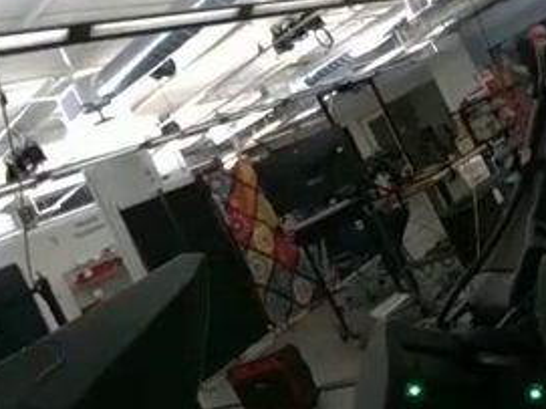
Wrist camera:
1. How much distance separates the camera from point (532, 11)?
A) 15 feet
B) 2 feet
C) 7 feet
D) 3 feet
A) 15 feet
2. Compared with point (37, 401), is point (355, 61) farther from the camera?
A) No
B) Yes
B) Yes
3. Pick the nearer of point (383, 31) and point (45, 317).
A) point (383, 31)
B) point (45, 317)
B) point (45, 317)
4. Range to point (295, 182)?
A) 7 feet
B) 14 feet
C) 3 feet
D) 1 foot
B) 14 feet
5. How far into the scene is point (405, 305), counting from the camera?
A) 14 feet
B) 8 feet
A) 14 feet
